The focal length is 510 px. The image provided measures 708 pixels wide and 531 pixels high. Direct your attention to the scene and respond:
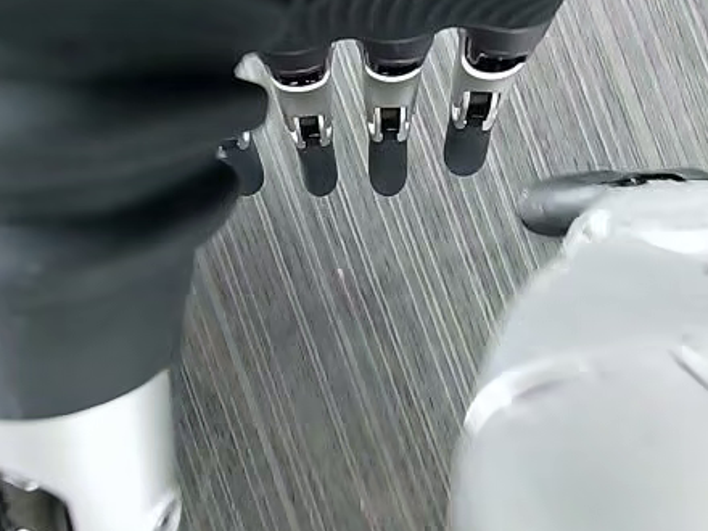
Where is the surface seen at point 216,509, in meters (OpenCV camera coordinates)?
(-0.205, 0.364, 0.777)

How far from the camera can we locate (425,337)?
0.676m

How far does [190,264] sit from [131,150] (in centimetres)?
2.2

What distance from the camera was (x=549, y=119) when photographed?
23.93 inches

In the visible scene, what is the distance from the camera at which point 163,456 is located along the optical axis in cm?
8.3

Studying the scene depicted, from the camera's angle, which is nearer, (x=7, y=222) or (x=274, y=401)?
(x=7, y=222)

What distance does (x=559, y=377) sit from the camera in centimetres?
19.4

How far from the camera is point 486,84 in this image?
0.139 metres

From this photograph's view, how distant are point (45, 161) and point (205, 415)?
77.4cm

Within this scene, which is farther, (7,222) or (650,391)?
(650,391)

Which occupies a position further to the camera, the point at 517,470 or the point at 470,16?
the point at 517,470

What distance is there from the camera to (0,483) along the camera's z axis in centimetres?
7.1

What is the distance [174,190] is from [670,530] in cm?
14.9

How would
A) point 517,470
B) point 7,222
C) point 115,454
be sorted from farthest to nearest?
point 517,470 → point 115,454 → point 7,222

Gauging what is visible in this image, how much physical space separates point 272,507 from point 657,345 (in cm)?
68.5

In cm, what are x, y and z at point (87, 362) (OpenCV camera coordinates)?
(-3.4, 1.2, 6.6)

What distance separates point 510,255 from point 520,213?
0.175ft

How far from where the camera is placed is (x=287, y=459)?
0.743 metres

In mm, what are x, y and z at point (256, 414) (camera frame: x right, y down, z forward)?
(-141, 215, 744)

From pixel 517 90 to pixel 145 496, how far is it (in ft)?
2.067

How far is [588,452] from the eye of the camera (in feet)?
0.535

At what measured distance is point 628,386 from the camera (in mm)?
184

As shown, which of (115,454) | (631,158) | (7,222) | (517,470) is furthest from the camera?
(631,158)
